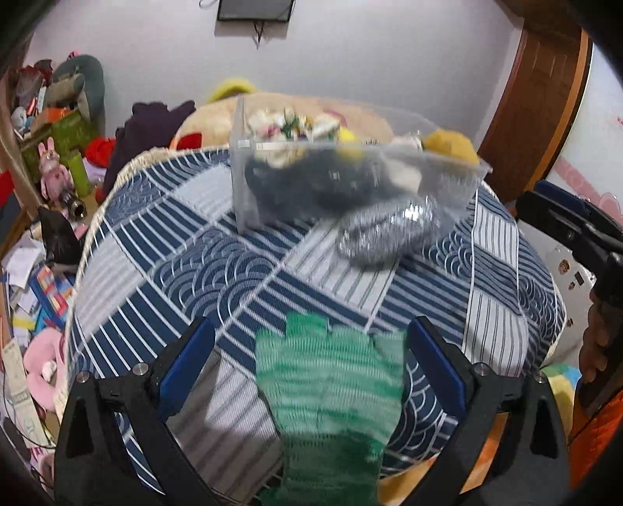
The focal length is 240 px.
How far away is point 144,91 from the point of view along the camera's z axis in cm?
93.1

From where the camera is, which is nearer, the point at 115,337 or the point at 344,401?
the point at 344,401

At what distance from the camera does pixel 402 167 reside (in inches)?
6.80

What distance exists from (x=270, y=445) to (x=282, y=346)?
2.20 inches

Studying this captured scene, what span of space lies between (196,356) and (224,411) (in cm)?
4.3

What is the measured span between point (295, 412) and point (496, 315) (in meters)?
0.18

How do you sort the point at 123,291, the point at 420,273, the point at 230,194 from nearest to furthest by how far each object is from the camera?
the point at 123,291 < the point at 420,273 < the point at 230,194

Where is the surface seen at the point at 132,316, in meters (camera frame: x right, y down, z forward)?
(-0.122, 0.044, 0.124)

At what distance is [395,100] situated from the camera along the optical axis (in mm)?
1398

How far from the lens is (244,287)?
15.5cm

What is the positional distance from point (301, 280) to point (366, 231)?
0.188ft

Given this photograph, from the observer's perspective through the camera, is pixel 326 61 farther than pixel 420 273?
Yes

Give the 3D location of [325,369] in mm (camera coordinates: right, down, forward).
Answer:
(6, 54, 99)

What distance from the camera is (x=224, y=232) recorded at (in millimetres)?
183

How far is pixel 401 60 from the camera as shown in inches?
45.27

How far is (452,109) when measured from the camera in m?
1.49

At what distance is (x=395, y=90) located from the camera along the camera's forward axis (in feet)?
4.37

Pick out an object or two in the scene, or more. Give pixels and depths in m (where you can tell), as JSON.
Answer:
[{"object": "clear plastic bin", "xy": [351, 171]}, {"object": "wooden door", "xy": [537, 97]}, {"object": "silver steel-wool scrubber", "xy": [386, 234], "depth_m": 0.162}, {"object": "blue patterned tablecloth", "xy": [203, 273], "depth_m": 0.157}, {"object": "green mesh glove", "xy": [331, 389]}]
